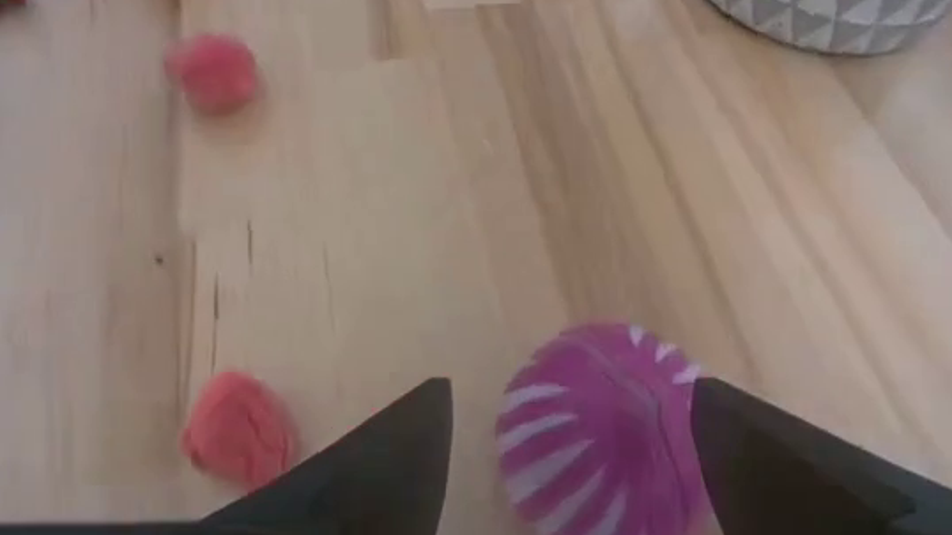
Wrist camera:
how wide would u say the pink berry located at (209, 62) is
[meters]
roughly 0.026 m
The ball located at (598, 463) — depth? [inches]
roughly 4.9 in
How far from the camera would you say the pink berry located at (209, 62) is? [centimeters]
roughly 19.2 cm
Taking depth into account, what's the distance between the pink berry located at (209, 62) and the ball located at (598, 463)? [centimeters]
roughly 18.1 cm
